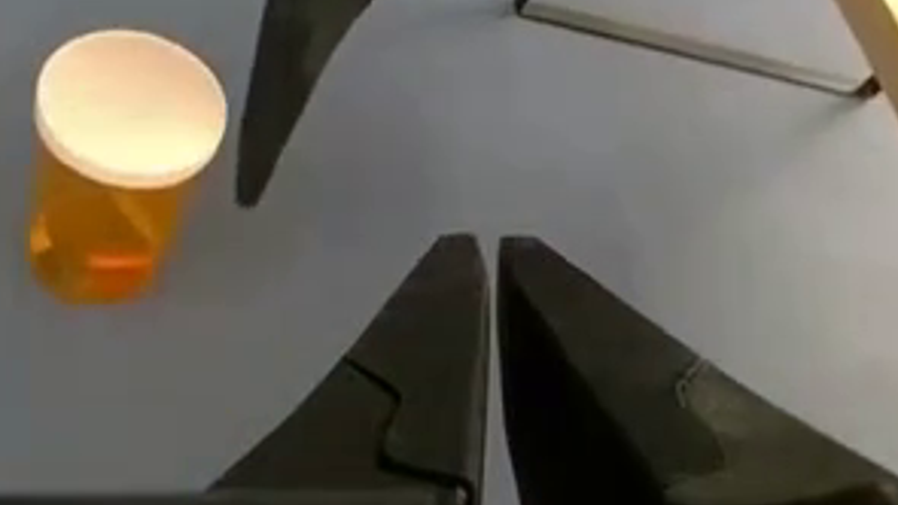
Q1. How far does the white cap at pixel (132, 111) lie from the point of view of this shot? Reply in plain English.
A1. Relative to the camera, the white cap at pixel (132, 111) sits at a depth of 237 mm.

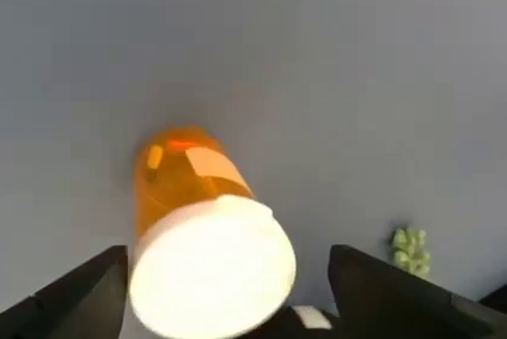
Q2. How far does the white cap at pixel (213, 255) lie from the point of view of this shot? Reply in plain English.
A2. Relative to the camera, the white cap at pixel (213, 255) sits at a depth of 102 mm.

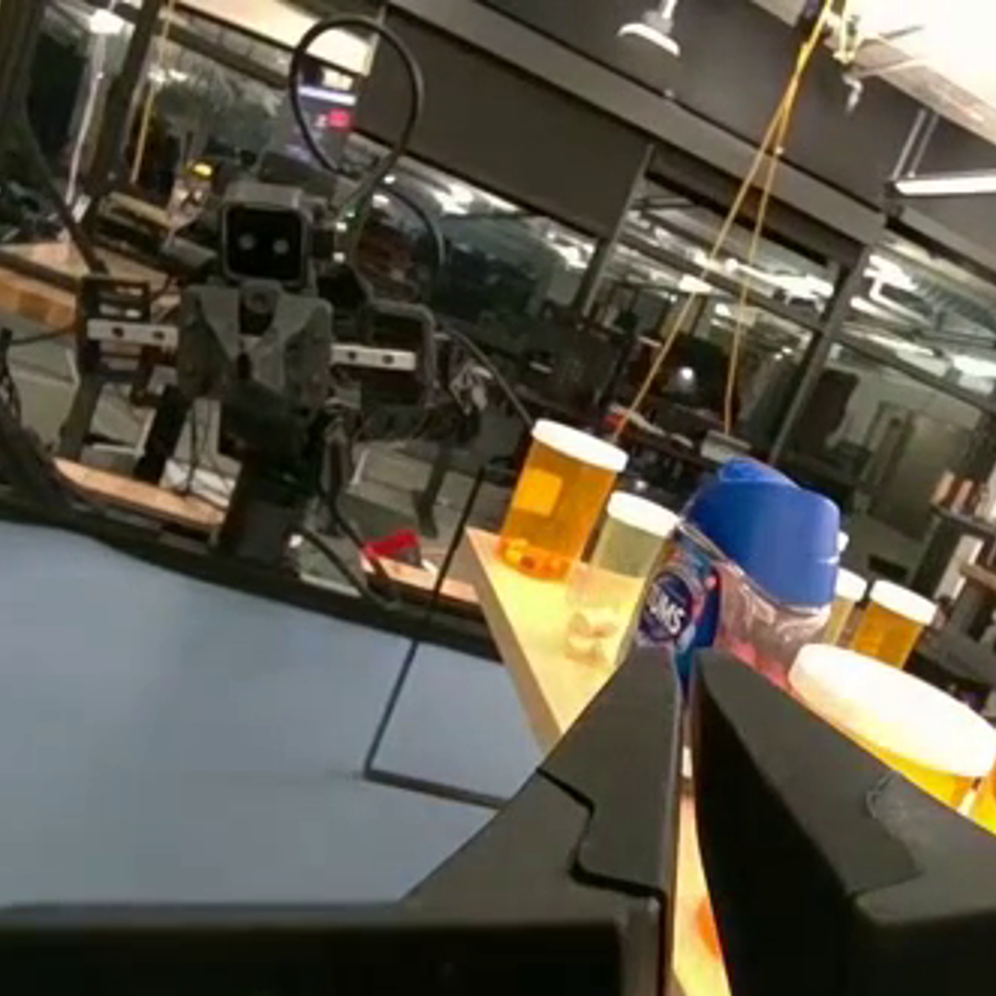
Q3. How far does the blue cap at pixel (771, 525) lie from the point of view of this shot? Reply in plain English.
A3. Relative to the camera, the blue cap at pixel (771, 525) sits at a depth of 295 mm.

